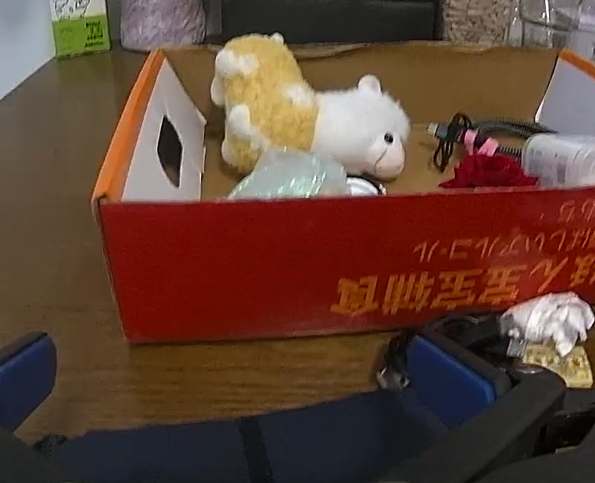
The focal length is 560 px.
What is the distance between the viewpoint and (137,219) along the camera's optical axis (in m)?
0.19

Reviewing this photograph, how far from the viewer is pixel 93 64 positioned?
0.60 metres

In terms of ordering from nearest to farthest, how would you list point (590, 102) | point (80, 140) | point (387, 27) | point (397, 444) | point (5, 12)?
point (397, 444) < point (590, 102) < point (80, 140) < point (387, 27) < point (5, 12)

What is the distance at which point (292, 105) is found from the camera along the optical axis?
324mm

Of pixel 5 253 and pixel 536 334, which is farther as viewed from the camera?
pixel 5 253

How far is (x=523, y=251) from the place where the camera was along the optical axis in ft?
0.73

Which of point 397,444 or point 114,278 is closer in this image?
point 397,444

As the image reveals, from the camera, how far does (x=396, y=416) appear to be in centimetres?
19.3

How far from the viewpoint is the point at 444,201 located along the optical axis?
0.20 meters

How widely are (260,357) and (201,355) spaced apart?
25mm

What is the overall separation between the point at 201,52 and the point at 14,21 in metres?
0.51

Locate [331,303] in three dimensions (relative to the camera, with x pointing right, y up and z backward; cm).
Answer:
(1.4, -2.5, -22.6)

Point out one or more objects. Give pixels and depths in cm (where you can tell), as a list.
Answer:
- dark navy pouch [237,445]
- red cardboard box [423,254]: 21.5 cm

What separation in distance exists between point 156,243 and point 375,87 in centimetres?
21.3

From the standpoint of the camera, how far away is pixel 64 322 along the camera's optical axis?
0.24m

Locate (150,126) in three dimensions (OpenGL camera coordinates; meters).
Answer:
(-0.077, 0.060, -0.280)

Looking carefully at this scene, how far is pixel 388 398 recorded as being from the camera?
0.20 meters

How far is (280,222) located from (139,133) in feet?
0.33
